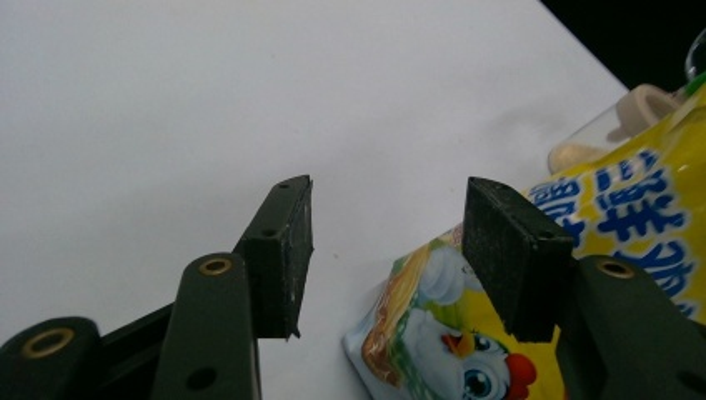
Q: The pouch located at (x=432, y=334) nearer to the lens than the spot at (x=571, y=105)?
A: yes
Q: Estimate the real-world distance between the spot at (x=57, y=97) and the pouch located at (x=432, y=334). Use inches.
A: 9.4
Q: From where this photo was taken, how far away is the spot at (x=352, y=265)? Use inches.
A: 8.9
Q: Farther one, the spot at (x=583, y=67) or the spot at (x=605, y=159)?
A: spot at (x=583, y=67)
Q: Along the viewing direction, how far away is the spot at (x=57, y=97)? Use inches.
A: 8.1
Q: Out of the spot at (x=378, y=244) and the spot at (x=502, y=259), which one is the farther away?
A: spot at (x=378, y=244)
